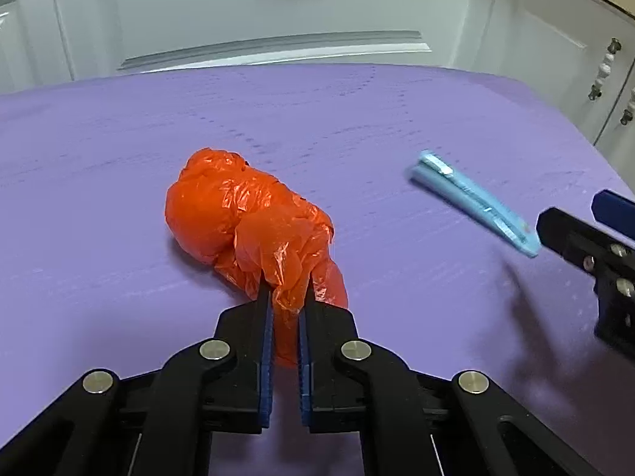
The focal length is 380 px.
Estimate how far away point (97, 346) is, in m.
0.132
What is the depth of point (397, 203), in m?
0.199
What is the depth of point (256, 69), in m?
0.304
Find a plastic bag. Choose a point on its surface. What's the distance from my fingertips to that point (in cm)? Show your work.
Where the fingertips would meet: at (287, 283), depth ~ 13.1 cm
Plastic bag: at (233, 216), depth ~ 14.0 cm
Ahead = object depth - fingertip depth = 14.0 - 13.1 = 0.9 cm
Right of the fingertips ~ -2.0 cm
Down from the fingertips ~ -2.3 cm
Straight-line distance = sqrt(ahead**2 + right**2 + down**2) = sqrt(0.9**2 + (-2.0)**2 + (-2.3)**2) = 3.2 cm
